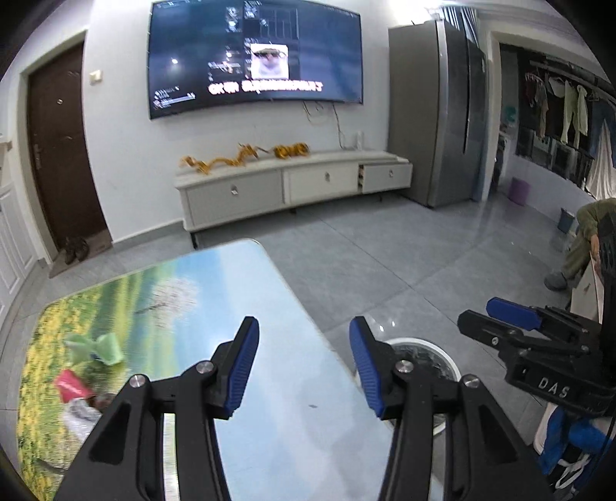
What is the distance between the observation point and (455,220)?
1.67 m

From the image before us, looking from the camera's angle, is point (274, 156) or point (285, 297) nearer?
point (285, 297)

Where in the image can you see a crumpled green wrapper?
(98, 348)

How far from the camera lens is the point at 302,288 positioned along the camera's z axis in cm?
104.1

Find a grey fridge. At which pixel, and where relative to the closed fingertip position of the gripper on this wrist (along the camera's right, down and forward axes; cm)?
[442, 127], offset (107.2, -106.2, 126.8)

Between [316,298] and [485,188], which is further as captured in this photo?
[485,188]

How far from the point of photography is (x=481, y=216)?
1798 mm

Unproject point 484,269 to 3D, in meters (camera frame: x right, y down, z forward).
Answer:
(1.073, 0.058, 1.117)

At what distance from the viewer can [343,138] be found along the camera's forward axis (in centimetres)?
174.2

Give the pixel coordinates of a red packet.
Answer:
[73,387]

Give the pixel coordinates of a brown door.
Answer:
(62, 146)

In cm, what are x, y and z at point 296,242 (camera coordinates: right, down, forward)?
(-4.7, -10.2, 136.5)

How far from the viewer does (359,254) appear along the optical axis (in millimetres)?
1258

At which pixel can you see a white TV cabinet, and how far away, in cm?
(292, 185), 145.0 cm

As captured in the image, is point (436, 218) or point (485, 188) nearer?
point (436, 218)

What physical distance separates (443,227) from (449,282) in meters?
0.69

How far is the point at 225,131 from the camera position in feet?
4.30

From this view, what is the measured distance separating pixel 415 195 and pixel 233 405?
85.85 inches

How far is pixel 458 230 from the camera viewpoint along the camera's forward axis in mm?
1521

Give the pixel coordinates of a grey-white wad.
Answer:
(83,418)

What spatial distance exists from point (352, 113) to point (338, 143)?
1.006ft

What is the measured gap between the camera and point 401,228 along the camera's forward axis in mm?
1519

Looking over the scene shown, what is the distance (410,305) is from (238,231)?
111.5 cm
